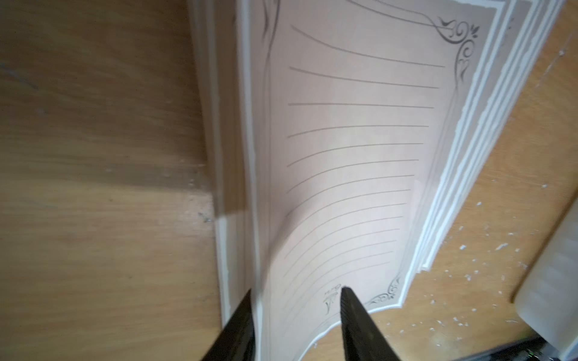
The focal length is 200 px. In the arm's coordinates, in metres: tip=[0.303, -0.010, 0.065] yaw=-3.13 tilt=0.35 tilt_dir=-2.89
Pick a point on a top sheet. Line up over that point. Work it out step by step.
Top sheet: pixel (343, 157)
Where the gripper would land: (271, 232)
Gap right in the image: about 0.047 m
Gap up in the image: about 0.048 m
Image right, in the arm's axes = (cos(yaw), sin(yaw)) = (cos(-3.13), sin(-3.13)) = (-1.000, -0.012)
Image up, in the arm's axes = (-sin(yaw), cos(yaw)) = (0.012, -1.000)
Move = gap right * image right + gap up * image up = 0.047 * (-1.000, -0.012) + 0.048 * (0.012, -1.000) = (-0.046, -0.049) m
New position = tip + move = (0.303, -0.010) + (-0.046, -0.049) = (0.257, -0.059) m
Distance to move = sqrt((-0.046)^2 + (-0.049)^2) = 0.067 m
Already lined up (within 0.02 m)? 0.067 >= 0.02, so no
